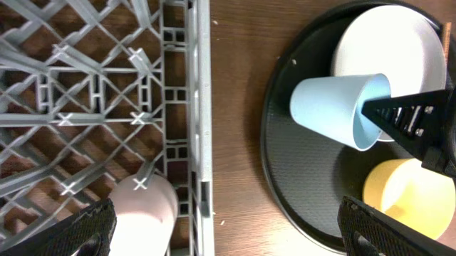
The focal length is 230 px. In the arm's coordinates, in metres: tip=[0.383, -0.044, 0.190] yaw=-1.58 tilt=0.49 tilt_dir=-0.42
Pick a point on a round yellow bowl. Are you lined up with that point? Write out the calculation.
Round yellow bowl: at (407, 191)
Spot straight below the gripper: (202, 167)
Error right in the picture ≈ 0.323 m
Error up in the picture ≈ -0.064 m
Picture right, in the arm's axes = (cos(yaw), sin(yaw)) = (cos(-1.58), sin(-1.58)) = (-0.009, -1.000)
Picture up, in the arm's axes = (-sin(yaw), cos(yaw)) = (1.000, -0.009)
Move = error right × picture right + error up × picture up = 0.323 × (-0.009, -1.000) + (-0.064) × (1.000, -0.009) = (-0.067, -0.322) m
New position = tip + move = (0.383, -0.044) + (-0.067, -0.322) = (0.316, -0.366) m
Length of the move = √((-0.067)² + (-0.322)²) = 0.329 m
Lined up (within 0.02 m)? 0.329 ≥ 0.02, so no
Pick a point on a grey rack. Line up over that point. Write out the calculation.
Grey rack: at (45, 111)
Spot straight below the gripper: (202, 167)
Error right in the picture ≈ -0.157 m
Error up in the picture ≈ 0.048 m
Picture right, in the arm's axes = (cos(yaw), sin(yaw)) = (cos(-1.58), sin(-1.58)) = (-0.009, -1.000)
Picture up, in the arm's axes = (-sin(yaw), cos(yaw)) = (1.000, -0.009)
Move = error right × picture right + error up × picture up = -0.157 × (-0.009, -1.000) + 0.048 × (1.000, -0.009) = (0.049, 0.157) m
New position = tip + move = (0.383, -0.044) + (0.049, 0.157) = (0.432, 0.113) m
Length of the move = √(0.049² + 0.157²) = 0.164 m
Lined up before the move (within 0.02 m)? 0.164 ≥ 0.02, so no
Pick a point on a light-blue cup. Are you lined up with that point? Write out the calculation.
Light-blue cup: at (330, 98)
Spot straight below the gripper: (202, 167)
Error right in the picture ≈ 0.126 m
Error up in the picture ≈ 0.062 m
Picture right, in the arm's axes = (cos(yaw), sin(yaw)) = (cos(-1.58), sin(-1.58)) = (-0.009, -1.000)
Picture up, in the arm's axes = (-sin(yaw), cos(yaw)) = (1.000, -0.009)
Move = error right × picture right + error up × picture up = 0.126 × (-0.009, -1.000) + 0.062 × (1.000, -0.009) = (0.061, -0.127) m
New position = tip + move = (0.383, -0.044) + (0.061, -0.127) = (0.444, -0.171) m
Length of the move = √(0.061² + (-0.127)²) = 0.141 m
Lined up (within 0.02 m)? 0.141 ≥ 0.02, so no
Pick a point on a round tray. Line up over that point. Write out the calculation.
Round tray: at (317, 170)
Spot straight below the gripper: (202, 167)
Error right in the picture ≈ 0.172 m
Error up in the picture ≈ -0.027 m
Picture right, in the arm's axes = (cos(yaw), sin(yaw)) = (cos(-1.58), sin(-1.58)) = (-0.009, -1.000)
Picture up, in the arm's axes = (-sin(yaw), cos(yaw)) = (1.000, -0.009)
Move = error right × picture right + error up × picture up = 0.172 × (-0.009, -1.000) + (-0.027) × (1.000, -0.009) = (-0.029, -0.172) m
New position = tip + move = (0.383, -0.044) + (-0.029, -0.172) = (0.354, -0.216) m
Length of the move = √((-0.029)² + (-0.172)²) = 0.174 m
Lined up before the move (within 0.02 m)? 0.174 ≥ 0.02, so no
